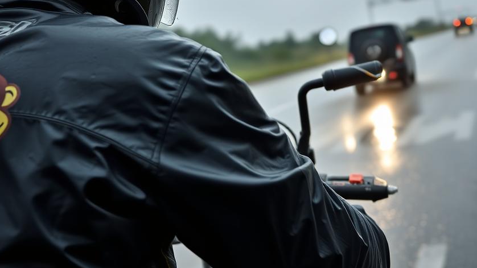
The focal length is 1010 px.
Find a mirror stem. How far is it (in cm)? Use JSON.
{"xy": [305, 118], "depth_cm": 160.9}
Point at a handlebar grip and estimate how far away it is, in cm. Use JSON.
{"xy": [361, 187], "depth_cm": 166.3}
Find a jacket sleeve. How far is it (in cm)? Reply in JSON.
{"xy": [262, 204], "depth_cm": 116.9}
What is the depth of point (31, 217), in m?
1.110
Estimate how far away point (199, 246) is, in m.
1.185
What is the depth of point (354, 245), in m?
1.265
